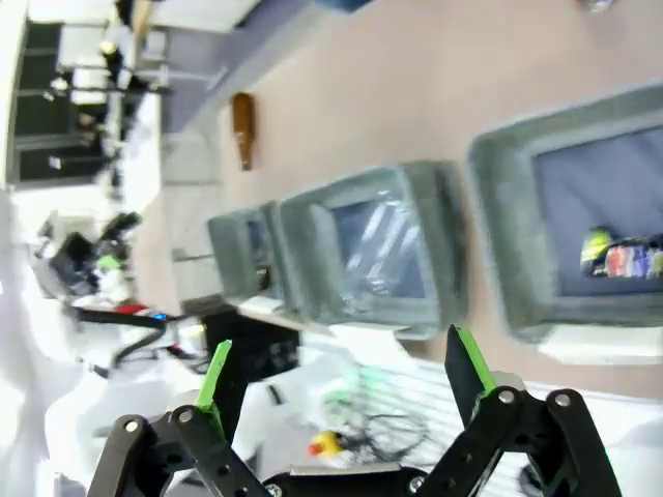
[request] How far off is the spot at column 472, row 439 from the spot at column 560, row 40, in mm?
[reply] 443
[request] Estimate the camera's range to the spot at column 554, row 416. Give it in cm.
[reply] 8.5
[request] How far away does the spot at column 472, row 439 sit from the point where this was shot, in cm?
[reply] 8.2
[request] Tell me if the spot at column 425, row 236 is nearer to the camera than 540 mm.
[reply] Yes
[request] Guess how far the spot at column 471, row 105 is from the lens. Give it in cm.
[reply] 43.8
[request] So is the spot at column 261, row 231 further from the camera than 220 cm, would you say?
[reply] No
